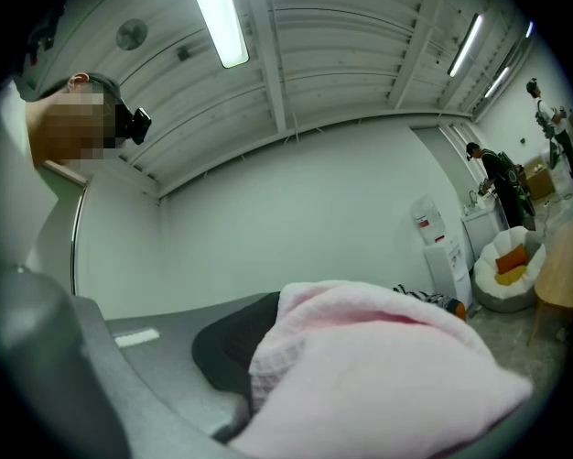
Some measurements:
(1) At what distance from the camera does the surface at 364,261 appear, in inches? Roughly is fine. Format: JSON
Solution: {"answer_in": 49}
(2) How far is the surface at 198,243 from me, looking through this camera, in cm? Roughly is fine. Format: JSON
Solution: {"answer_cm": 150}
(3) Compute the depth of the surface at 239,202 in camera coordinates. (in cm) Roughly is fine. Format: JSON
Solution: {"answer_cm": 156}
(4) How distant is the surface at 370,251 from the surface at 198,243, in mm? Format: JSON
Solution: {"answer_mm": 1915}
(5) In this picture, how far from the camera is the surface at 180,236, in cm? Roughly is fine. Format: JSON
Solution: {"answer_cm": 156}
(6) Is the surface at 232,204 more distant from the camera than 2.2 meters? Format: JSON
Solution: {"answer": false}
